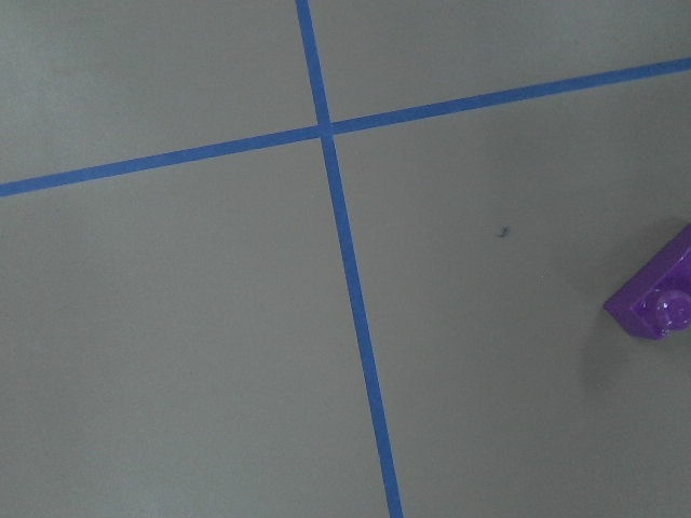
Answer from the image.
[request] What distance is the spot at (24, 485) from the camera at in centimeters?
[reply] ~38.3 cm
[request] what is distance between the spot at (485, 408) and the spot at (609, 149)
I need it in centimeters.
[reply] ~22.2 cm
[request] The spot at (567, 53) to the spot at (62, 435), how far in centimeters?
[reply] ~49.3 cm
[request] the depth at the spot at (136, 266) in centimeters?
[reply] ~38.9 cm
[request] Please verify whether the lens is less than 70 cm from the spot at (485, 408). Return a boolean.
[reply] True
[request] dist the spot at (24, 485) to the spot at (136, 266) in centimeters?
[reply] ~18.9 cm
